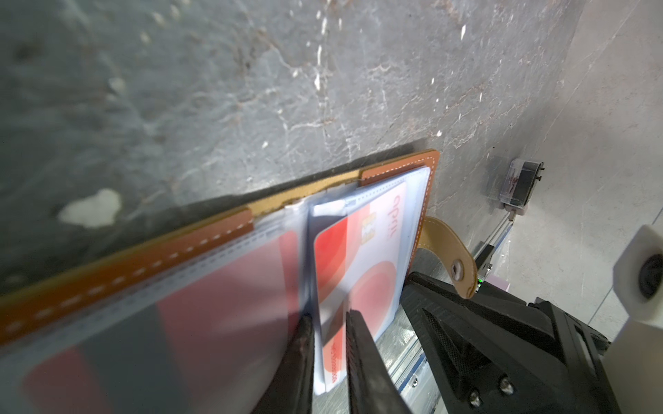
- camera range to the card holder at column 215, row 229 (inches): 2.2
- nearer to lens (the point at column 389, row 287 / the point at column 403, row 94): point at column 403, row 94
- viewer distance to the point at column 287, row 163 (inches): 2.7
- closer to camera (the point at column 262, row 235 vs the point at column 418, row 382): point at column 262, row 235
